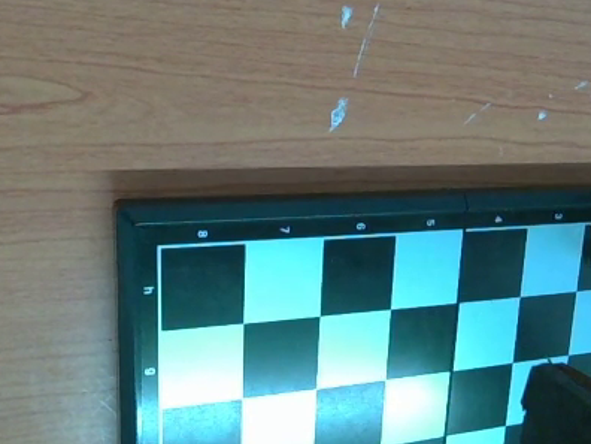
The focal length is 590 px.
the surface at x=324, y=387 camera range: 10 in.
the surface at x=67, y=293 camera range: 9 in.
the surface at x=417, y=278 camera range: 10 in.
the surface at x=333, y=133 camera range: 9 in.
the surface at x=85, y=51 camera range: 8 in.
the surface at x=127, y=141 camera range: 8 in.
